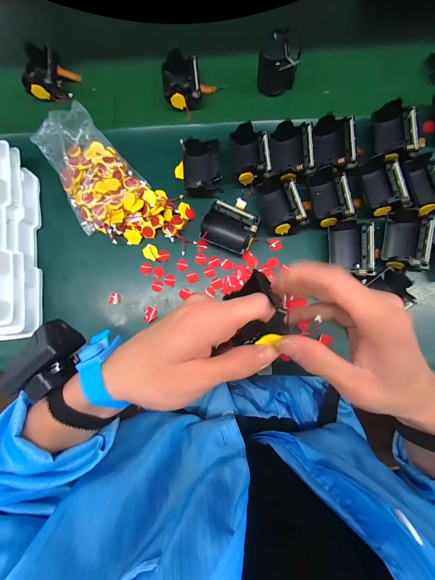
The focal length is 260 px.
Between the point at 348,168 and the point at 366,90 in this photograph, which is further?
the point at 366,90

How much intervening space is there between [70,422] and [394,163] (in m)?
0.47

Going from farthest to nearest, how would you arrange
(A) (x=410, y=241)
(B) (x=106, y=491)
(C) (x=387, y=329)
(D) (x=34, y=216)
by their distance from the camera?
(D) (x=34, y=216) → (A) (x=410, y=241) → (B) (x=106, y=491) → (C) (x=387, y=329)

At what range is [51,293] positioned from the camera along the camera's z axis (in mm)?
383

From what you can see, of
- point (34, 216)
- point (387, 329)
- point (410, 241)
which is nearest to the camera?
point (387, 329)

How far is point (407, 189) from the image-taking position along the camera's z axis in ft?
1.09

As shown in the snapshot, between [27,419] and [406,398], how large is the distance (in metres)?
0.29

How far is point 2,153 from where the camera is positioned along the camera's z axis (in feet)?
1.15

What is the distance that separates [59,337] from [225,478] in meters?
0.19

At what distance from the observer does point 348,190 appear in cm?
34.4

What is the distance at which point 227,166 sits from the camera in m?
0.37

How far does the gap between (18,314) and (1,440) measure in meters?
0.17

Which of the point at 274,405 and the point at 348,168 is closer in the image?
the point at 348,168

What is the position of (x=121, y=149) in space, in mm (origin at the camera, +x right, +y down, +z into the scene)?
(-143, -208, 390)

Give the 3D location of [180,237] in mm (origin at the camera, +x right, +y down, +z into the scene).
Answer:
(-52, -73, 368)

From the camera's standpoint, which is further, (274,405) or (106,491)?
(274,405)

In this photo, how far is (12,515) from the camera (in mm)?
221

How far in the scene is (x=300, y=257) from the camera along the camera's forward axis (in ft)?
1.23

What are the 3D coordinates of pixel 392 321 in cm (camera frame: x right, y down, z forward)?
(11.0, 2.0, 16.5)

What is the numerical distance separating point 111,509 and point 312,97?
1.892 ft

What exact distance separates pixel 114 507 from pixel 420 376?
266mm

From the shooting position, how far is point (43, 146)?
0.38 metres

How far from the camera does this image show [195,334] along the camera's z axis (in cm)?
16.4
